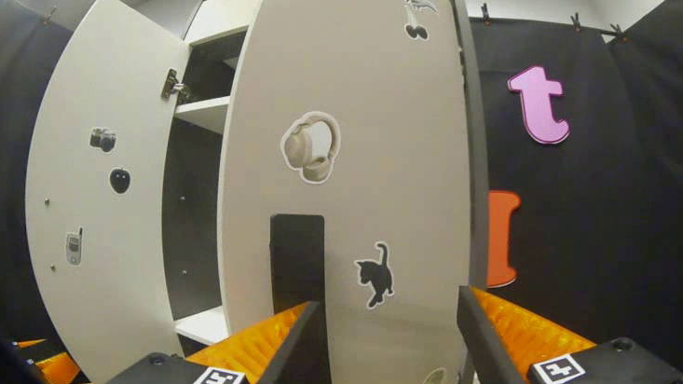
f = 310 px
- What's the distance from my viewpoint to pixel column 460, row 75? Use cm. Just the number.
= 33.6
- What's the distance from my viewpoint to pixel column 174, row 62? Use cm. Just the number.
= 45.5
- What's the distance from my viewpoint to pixel column 156, row 231? Use cm. Just the number.
= 46.5
- What's the distance from my viewpoint to pixel column 422, row 226? Use cm. Just the number.
= 27.8
